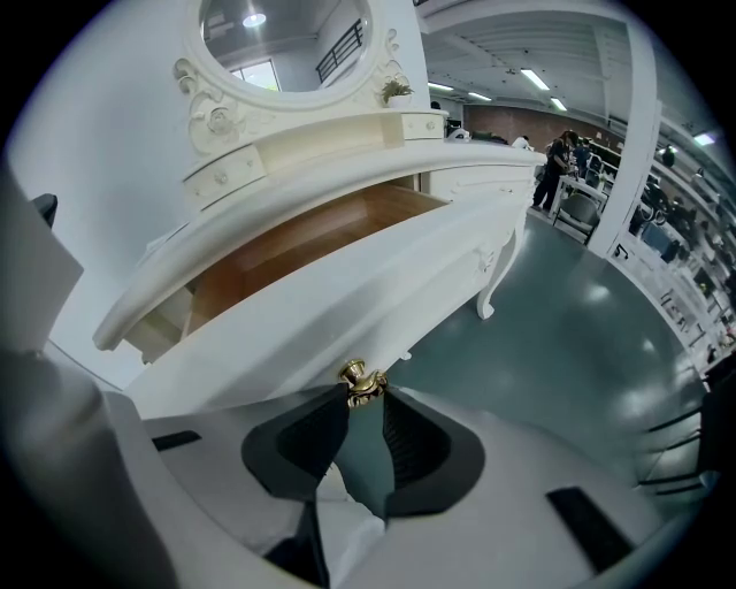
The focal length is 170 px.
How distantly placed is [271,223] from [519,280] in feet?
4.061

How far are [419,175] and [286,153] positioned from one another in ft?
1.182

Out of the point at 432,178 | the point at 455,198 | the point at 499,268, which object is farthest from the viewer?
the point at 499,268

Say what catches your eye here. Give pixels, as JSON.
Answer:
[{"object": "drawer", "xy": [305, 242]}, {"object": "brass knob", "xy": [361, 381]}]

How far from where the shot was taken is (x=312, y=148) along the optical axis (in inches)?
14.43

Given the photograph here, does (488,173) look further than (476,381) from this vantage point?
No

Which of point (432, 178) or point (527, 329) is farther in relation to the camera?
point (527, 329)

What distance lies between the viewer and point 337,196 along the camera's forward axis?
15.1 centimetres

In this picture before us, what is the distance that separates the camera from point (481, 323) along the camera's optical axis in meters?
0.773

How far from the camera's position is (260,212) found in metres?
0.116

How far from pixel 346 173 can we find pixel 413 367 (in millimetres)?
754

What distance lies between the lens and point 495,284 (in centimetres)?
63.3

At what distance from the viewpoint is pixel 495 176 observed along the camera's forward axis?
24.2 centimetres

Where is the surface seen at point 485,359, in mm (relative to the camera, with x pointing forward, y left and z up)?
(674, -524, -274)

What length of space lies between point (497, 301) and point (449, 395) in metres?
0.560

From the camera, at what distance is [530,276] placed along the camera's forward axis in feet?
2.818

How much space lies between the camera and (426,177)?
0.209m

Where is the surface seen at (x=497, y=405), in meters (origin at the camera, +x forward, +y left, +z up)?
(0.556, -0.531, -0.444)
